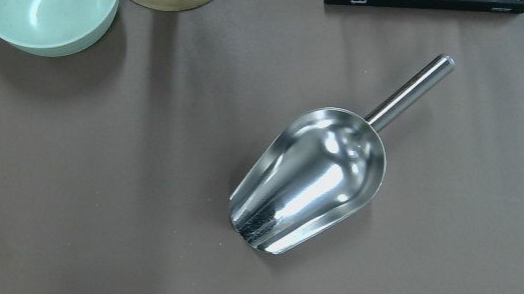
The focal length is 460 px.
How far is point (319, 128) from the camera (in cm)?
42.1
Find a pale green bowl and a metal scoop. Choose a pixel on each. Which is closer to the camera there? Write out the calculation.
Pale green bowl: at (50, 5), depth ≈ 46.6 cm
Metal scoop: at (320, 172), depth ≈ 42.1 cm
Comparison: 42.1 < 46.6
Closer: metal scoop
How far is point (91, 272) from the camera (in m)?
0.425
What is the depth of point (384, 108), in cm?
41.2
